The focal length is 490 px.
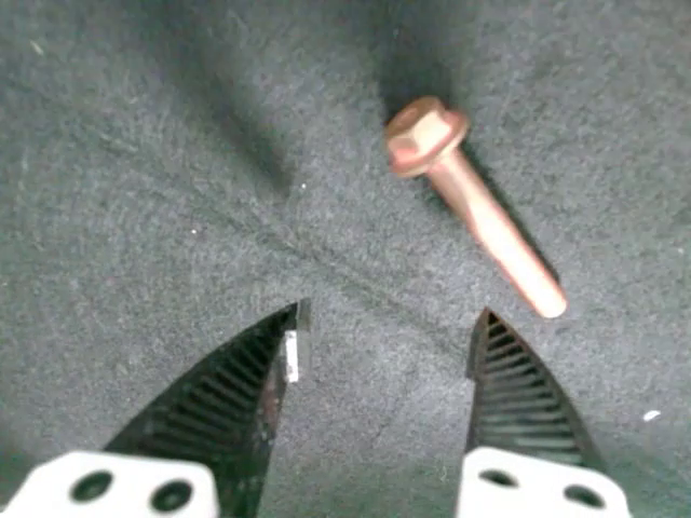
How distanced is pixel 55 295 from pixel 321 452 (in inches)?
4.17

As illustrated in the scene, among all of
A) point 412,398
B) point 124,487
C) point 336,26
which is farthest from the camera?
point 412,398

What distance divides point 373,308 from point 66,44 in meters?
0.10

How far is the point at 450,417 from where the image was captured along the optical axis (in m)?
0.17

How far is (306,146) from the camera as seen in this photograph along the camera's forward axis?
0.398ft

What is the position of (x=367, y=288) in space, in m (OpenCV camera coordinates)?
(0.009, 0.010, 0.141)

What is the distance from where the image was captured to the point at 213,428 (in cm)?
8.6

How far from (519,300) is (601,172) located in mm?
43

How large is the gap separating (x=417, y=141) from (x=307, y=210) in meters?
0.04

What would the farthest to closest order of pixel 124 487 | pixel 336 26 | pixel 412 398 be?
pixel 412 398
pixel 336 26
pixel 124 487

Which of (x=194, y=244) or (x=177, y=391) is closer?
(x=177, y=391)

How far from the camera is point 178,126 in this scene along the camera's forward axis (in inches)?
4.84

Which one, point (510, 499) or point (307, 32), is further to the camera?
point (307, 32)

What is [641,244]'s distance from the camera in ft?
0.43

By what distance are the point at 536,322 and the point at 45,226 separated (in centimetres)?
14.8

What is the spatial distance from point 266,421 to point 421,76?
8.2cm

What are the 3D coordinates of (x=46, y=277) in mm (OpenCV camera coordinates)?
(-90, 8, 154)

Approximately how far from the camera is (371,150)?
12.0 centimetres

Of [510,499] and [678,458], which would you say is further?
[678,458]

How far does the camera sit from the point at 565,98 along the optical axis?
0.11m

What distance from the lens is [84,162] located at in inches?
5.17

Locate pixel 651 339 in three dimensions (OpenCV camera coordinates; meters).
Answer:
(0.092, 0.025, 0.144)

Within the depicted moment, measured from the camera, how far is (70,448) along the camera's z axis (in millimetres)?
202
